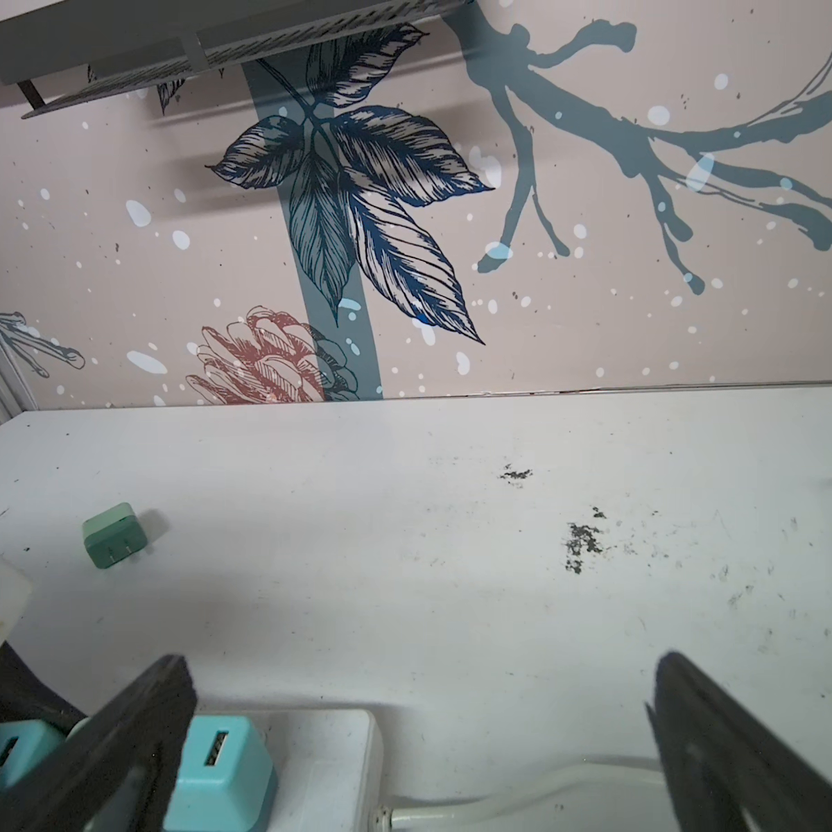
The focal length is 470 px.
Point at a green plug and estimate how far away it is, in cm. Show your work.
Location: (112, 532)
Opposite edges: (100, 513), (124, 557)
Span in the image = sqrt((124 - 100)**2 + (557 - 513)**2) = 50 px
Real span ~ 4.6 cm
Depth = focal length * real span / span in the image = 470 * 4.6 / 50 = 43.2 cm
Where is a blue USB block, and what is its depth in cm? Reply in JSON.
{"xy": [223, 795], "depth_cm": 17.9}
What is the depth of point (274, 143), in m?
0.527
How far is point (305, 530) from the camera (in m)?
0.400
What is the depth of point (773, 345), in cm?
49.9
